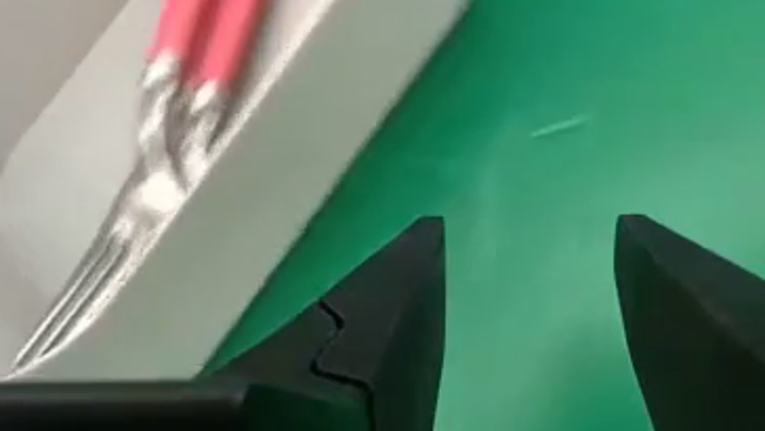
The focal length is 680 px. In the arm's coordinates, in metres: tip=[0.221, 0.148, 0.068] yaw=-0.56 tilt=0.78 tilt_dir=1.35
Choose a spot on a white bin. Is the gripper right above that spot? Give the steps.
White bin: pixel (40, 104)
Spot straight below the gripper: (603, 306)
Gap right in the picture ≈ -0.216 m
Gap up in the picture ≈ 0.087 m
Picture right, in the arm's axes = (cos(yaw), sin(yaw)) = (cos(-0.56), sin(-0.56)) = (0.847, -0.531)
Picture up, in the arm's axes = (-sin(yaw), cos(yaw)) = (0.531, 0.847)
Move = gap right × picture right + gap up × picture up = -0.216 × (0.847, -0.531) + 0.087 × (0.531, 0.847) = (-0.137, 0.188) m
Target = tip + move = (0.221, 0.148) + (-0.137, 0.188) = (0.084, 0.336) m
Distance to move = √((-0.137)² + 0.188²) = 0.233 m
Lined up (within 0.02 m)? 0.233 ≥ 0.02, so no
